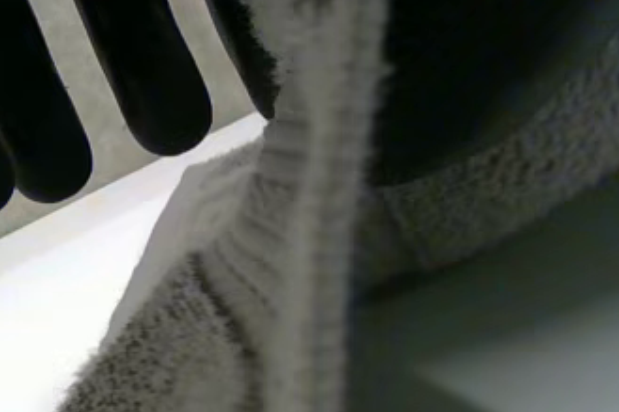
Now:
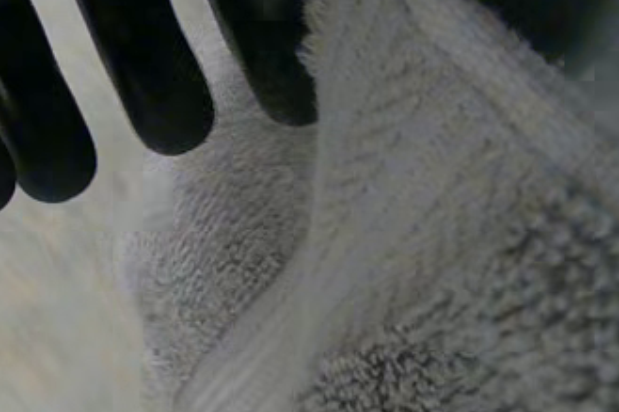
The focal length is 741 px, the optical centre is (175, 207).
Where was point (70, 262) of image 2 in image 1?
out of view
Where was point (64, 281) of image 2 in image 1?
out of view
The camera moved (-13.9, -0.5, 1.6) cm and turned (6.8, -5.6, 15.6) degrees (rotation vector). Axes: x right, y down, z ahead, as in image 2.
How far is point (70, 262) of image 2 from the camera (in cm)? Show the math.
Same point in image 1: out of view, so can't triangulate
Estimated depth ≈ 56.6 cm
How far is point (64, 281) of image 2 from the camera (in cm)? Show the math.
Same point in image 1: out of view, so can't triangulate
Estimated depth ≈ 56.4 cm
